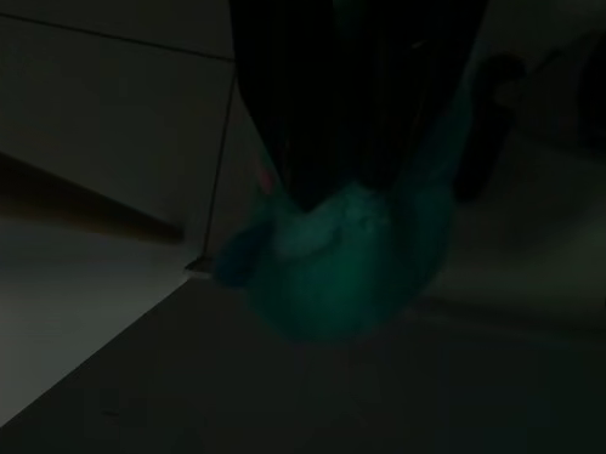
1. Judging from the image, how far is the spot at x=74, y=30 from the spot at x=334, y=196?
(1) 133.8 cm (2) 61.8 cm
(2)
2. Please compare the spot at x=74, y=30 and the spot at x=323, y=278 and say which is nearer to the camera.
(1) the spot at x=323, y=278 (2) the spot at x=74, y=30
(1)
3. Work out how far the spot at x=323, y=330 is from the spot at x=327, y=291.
1.3 cm
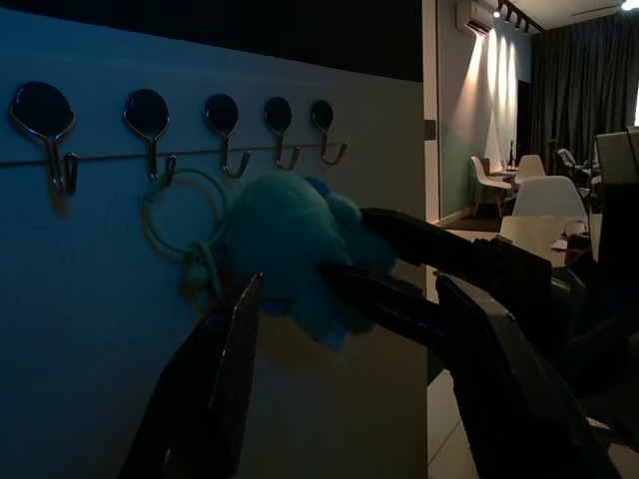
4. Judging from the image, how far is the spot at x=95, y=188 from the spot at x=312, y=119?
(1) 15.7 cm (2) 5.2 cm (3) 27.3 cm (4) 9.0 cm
(1)
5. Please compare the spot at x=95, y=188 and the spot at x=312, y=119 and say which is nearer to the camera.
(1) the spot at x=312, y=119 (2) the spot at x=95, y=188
(2)
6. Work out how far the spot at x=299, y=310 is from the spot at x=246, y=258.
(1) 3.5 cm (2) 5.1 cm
(1)
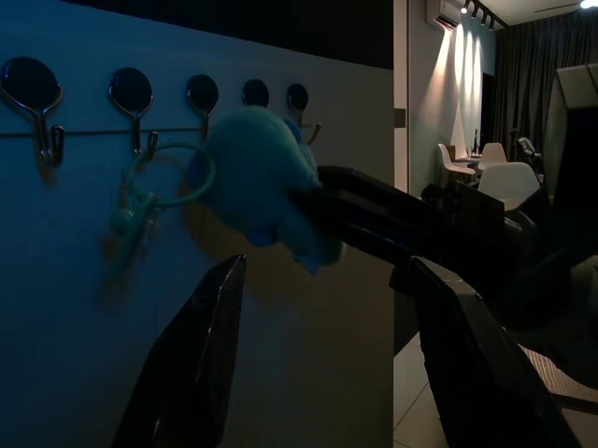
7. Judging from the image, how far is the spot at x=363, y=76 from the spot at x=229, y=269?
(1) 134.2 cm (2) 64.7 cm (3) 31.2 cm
(3)
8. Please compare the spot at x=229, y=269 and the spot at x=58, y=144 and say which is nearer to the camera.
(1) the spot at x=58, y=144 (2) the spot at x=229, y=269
(2)
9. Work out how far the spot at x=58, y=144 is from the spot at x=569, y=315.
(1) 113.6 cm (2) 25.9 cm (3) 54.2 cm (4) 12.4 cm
(2)
